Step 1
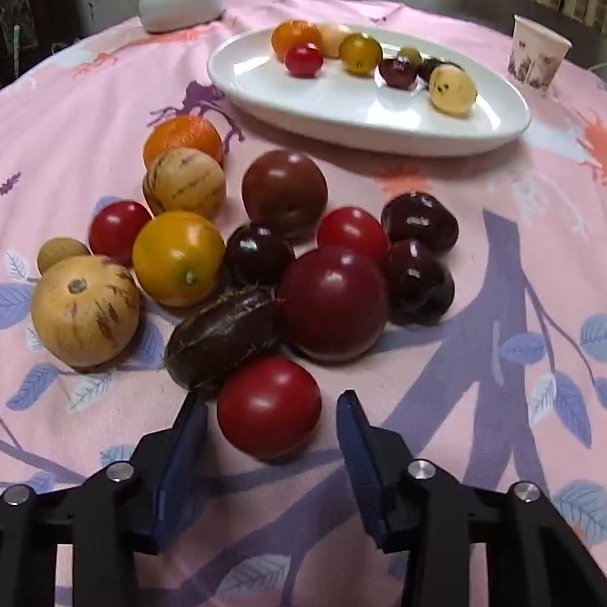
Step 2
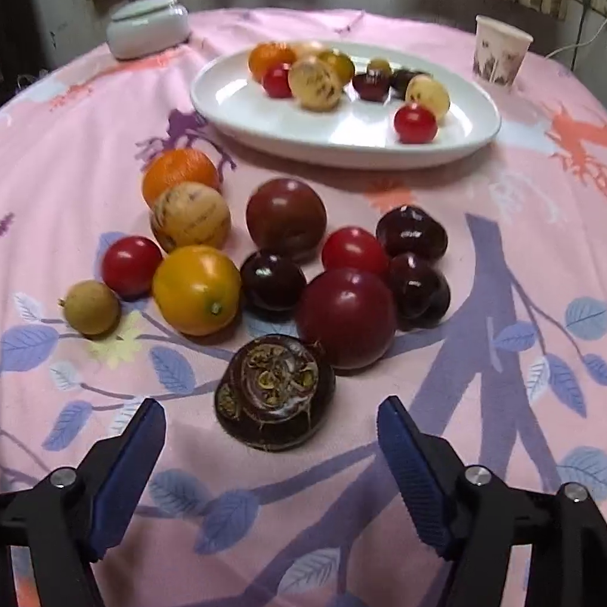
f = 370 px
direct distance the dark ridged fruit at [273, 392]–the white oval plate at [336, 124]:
22.2 cm
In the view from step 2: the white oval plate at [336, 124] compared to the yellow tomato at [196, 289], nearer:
the yellow tomato
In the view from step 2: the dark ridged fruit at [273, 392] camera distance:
12.0 cm
